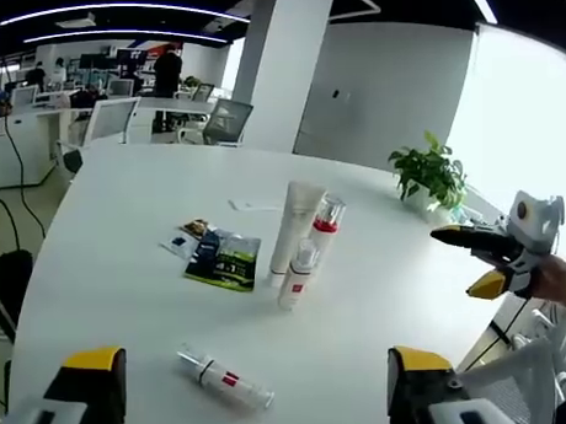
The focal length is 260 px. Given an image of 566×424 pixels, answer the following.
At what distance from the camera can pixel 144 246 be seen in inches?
16.79

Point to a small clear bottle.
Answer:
(227,380)

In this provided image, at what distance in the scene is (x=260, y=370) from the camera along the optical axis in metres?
0.281

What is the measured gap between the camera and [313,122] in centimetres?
383.8

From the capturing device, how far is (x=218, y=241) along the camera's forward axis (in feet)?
1.639

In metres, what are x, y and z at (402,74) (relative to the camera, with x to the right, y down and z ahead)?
(1.435, -1.639, 2.519)

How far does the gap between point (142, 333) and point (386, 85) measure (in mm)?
3335

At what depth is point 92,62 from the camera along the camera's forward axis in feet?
10.950

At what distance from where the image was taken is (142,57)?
378.9cm

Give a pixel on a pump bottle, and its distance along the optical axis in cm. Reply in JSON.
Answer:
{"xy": [319, 230], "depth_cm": 39.9}

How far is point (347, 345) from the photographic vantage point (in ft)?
1.148

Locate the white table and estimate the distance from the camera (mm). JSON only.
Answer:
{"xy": [106, 259], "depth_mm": 366}

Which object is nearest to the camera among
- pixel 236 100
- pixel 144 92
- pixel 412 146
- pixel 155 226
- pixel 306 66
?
pixel 155 226

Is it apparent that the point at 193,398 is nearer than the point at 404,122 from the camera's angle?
Yes

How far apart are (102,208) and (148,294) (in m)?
0.297

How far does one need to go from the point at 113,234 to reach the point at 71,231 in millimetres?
98

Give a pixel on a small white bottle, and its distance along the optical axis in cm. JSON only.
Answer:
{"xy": [295, 279], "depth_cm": 35.7}

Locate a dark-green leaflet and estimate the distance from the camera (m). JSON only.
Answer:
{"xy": [222, 258], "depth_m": 0.454}

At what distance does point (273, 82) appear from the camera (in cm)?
273.1

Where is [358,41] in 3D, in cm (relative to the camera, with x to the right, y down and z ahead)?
(110.9, -241.6, 297.3)

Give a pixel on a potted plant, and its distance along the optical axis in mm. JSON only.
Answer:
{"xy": [430, 167], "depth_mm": 979}

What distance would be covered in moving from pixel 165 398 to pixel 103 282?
21.5cm

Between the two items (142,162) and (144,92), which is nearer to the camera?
(142,162)
